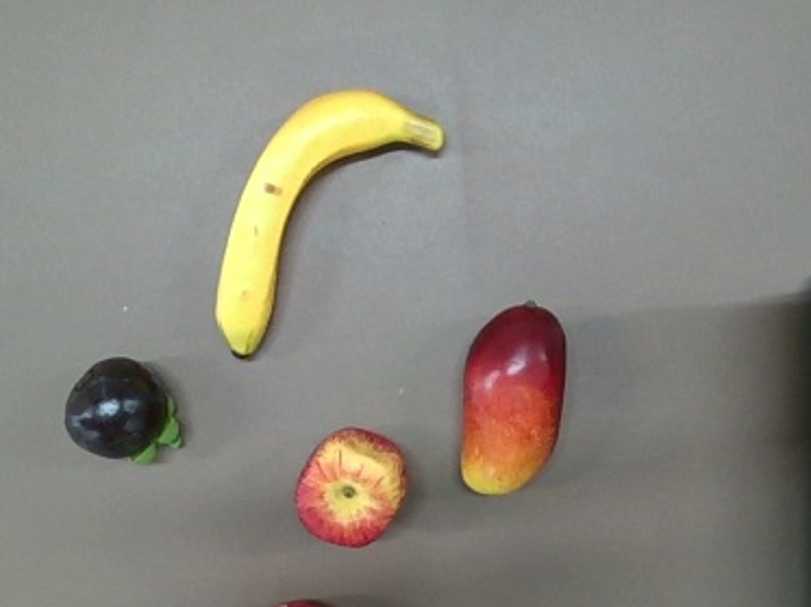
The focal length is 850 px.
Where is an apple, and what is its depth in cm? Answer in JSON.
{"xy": [351, 492], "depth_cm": 51.0}
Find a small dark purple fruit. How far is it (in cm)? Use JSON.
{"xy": [118, 416], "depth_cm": 51.0}
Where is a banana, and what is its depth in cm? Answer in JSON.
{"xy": [335, 125], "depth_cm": 50.2}
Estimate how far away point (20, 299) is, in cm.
54.6
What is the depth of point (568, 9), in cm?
52.7
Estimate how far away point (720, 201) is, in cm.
54.7
